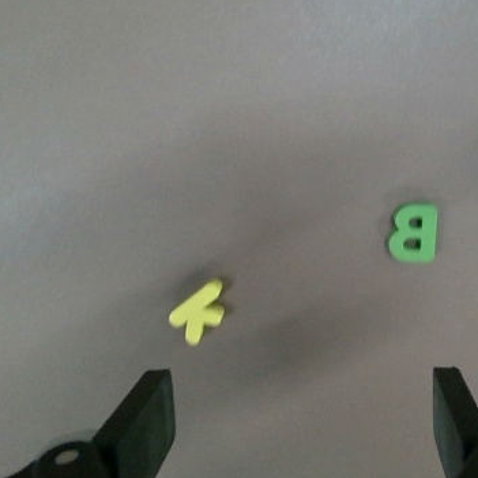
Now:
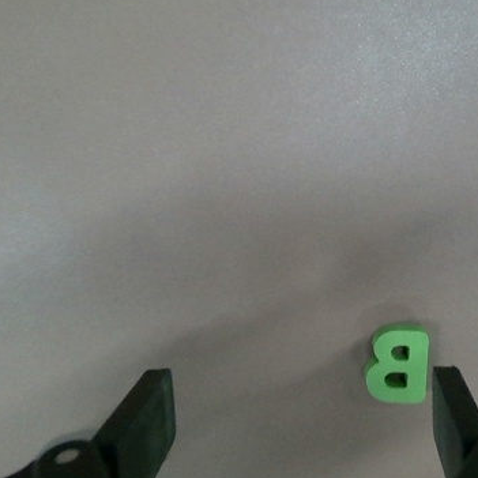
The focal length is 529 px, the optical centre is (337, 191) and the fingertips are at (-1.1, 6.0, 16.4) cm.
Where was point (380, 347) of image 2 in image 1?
[400, 219]
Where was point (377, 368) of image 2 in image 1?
[397, 235]
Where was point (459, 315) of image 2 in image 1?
[461, 193]
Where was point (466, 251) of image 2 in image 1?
[465, 143]
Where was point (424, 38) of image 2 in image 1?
out of view
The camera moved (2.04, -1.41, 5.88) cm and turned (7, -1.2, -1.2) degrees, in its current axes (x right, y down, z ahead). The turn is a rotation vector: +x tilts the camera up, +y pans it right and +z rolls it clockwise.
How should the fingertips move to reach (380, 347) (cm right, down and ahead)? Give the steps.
Same point in image 1: (400, 219)
Lens distortion: small
With the camera's turn undone = (400, 219) rotated by (-7, 1.2, 1.2) degrees = (411, 286)
Shift in y = 286 − 347 = -61 px
Pixels from centre = 286 − 191 = 95 px
Depth = (focal length × move down − pixels from centre × move ahead) ÷ shift = (529 × (-1.41) − 95 × 5.88) ÷ (-61) = (-745.89 − 558.6) ÷ (-61) = -1304.49 ÷ (-61) = 21.4 cm
Right of the camera = (x − centre x) × depth ÷ focal length = (380 − 337) × 21.4 ÷ 529 = 1.7 cm
Down from the camera = (y − centre y) × depth ÷ focal length = (347 − 191) × 21.4 ÷ 529 = 6.3 cm
Offset = (right, down, depth) − fingertips = (1.7, 6.3, 21.4) − (-1.1, 6.0, 16.4) = (2.8, 0.3, 5.0) cm
Is that point where the fingertips would close? no
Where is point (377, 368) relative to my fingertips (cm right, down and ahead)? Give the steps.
Same point in image 1: (397, 235)
Lens distortion: small
With the camera's turn undone = (397, 235) rotated by (-7, 1.2, 1.2) degrees = (408, 303)
Shift in y = 303 − 368 = -65 px
Pixels from centre = 303 − 191 = 112 px
Depth = (focal length × move down − pixels from centre × move ahead) ÷ shift = (529 × (-1.41) − 112 × 5.88) ÷ (-65) = (-745.89 − 658.56) ÷ (-65) = -1404.45 ÷ (-65) = 21.6 cm
Right of the camera = (x − centre x) × depth ÷ focal length = (377 − 337) × 21.6 ÷ 529 = 1.6 cm
Down from the camera = (y − centre y) × depth ÷ focal length = (368 − 191) × 21.6 ÷ 529 = 7.2 cm
Offset = (right, down, depth) − fingertips = (1.6, 7.2, 21.6) − (-1.1, 6.0, 16.4) = (2.7, 1.2, 5.2) cm
Is that point where the fingertips would close? no
